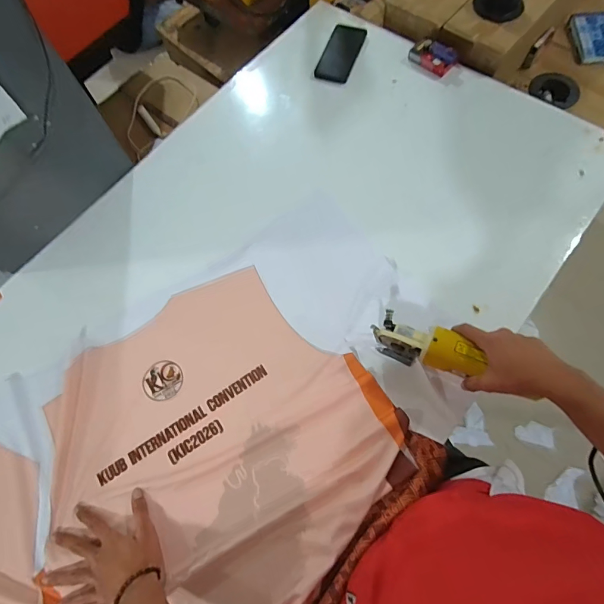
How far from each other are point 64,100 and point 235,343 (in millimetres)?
490

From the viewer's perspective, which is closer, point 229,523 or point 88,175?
point 229,523

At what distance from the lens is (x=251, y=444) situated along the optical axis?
61.4 cm

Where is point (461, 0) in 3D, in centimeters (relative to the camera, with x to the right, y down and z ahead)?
(36.2, -68.4, 87.7)

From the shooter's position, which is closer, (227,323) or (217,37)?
(227,323)

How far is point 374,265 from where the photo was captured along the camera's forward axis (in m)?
0.725

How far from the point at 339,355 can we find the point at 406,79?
635 mm

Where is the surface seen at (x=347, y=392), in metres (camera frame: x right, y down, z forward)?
(0.075, 0.148, 0.635)

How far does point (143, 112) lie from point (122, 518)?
36.33 inches

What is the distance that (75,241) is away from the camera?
750 mm

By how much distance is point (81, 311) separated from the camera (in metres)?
0.707

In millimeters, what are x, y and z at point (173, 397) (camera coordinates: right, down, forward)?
(-215, 160, 647)

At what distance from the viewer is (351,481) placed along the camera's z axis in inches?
23.03

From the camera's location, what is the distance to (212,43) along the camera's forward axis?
3.938 feet

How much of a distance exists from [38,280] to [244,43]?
2.948 feet

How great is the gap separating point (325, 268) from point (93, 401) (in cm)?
47.2

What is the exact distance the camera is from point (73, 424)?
63.9 centimetres

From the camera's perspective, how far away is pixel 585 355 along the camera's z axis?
1.500 m

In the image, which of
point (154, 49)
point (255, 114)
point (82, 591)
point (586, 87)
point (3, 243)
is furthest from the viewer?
point (154, 49)

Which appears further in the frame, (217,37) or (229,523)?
(217,37)

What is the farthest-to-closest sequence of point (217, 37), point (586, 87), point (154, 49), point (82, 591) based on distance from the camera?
point (154, 49)
point (217, 37)
point (586, 87)
point (82, 591)

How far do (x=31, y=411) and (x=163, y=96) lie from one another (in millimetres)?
847

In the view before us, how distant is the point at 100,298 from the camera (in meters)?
0.723
